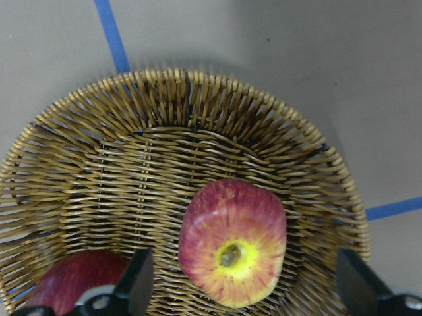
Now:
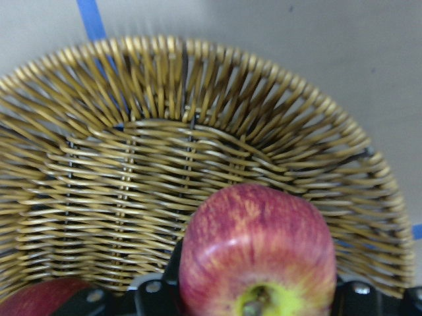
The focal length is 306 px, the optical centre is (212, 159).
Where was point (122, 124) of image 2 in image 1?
[142, 129]
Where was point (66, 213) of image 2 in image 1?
[99, 200]
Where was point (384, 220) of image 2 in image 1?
[343, 199]
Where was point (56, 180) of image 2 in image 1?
[91, 173]
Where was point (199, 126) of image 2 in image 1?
[200, 130]
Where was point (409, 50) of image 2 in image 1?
[364, 67]
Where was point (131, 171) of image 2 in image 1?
[149, 166]
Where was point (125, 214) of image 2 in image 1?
[144, 200]
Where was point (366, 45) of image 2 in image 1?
[329, 64]
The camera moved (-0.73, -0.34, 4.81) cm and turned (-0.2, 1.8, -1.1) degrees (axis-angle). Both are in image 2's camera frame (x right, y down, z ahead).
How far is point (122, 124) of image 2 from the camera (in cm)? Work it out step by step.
Match in image 1: (142, 129)
Lens distortion: small
Corrected for the turn = (142, 129) rotated by (0.2, -1.8, 1.1) degrees = (132, 126)
Disparity in x = 132 − 122 = 10 px
Pixels from centre = 132 − 212 = -80 px
Depth = (focal length × move right − pixels from centre × move ahead) ÷ disparity = (306 × (-0.73) − (-80) × 4.81) ÷ 10 = (-223.38 − (-384.8)) ÷ 10 = 161.42 ÷ 10 = 16.1 cm
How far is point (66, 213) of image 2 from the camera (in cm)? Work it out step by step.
Match in image 1: (99, 200)
Lens distortion: small
Corrected for the turn = (99, 200) rotated by (0.2, -1.8, 1.1) degrees = (87, 197)
Disparity in x = 87 − 66 = 21 px
Pixels from centre = 87 − 212 = -125 px
Depth = (focal length × move right − pixels from centre × move ahead) ÷ disparity = (306 × (-0.73) − (-125) × 4.81) ÷ 21 = (-223.38 − (-601.25)) ÷ 21 = 377.87 ÷ 21 = 18.0 cm
